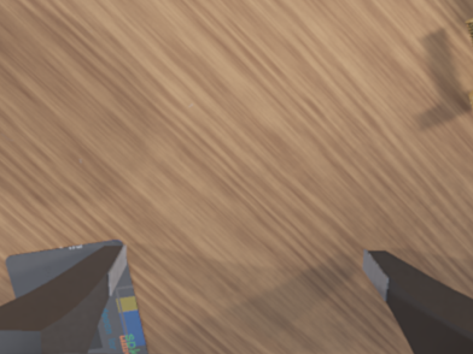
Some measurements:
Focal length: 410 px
Input: Must the jaws be moved left so they line up with the point at (x=151, y=154)? Reply YES or NO.
Output: YES
Input: Quick one: fingertip distance to the point at (x=196, y=151)? Round it.
Output: 5 centimetres
Input: the depth at the point at (x=151, y=154)? Round it.
Output: 17 centimetres
Input: Up or down relative to the camera picture to get the arm pointing at the point at (x=151, y=154)?
Output: Up
